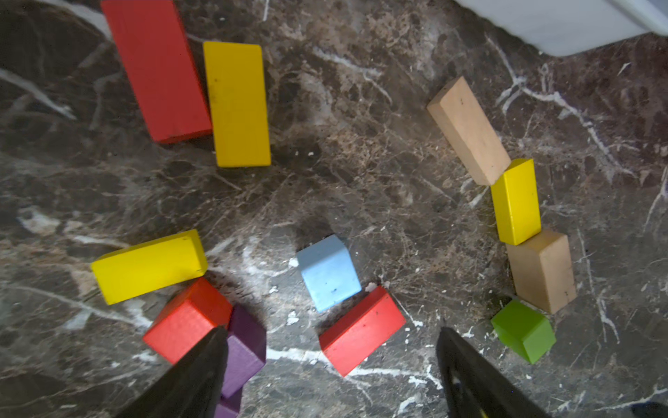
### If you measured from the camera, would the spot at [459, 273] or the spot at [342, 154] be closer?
the spot at [342, 154]

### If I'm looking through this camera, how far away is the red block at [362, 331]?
about 0.167 m

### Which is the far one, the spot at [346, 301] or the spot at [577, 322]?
the spot at [577, 322]

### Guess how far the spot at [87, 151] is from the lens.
about 0.124 m

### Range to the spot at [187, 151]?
about 0.135 m

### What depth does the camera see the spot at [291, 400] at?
about 0.179 m

